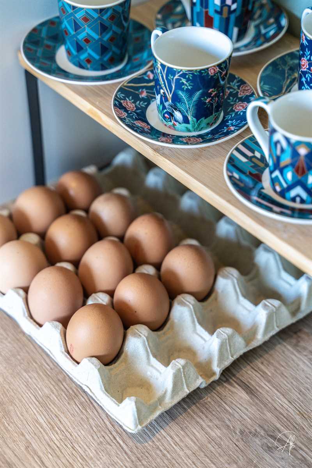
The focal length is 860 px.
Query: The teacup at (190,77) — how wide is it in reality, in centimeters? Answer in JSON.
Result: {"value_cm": 5.5}
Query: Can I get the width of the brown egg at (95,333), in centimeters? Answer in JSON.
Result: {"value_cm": 4.6}
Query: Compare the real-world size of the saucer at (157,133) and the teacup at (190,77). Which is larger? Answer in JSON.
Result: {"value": "saucer"}
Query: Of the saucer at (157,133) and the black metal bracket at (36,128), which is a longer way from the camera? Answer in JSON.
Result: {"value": "black metal bracket"}
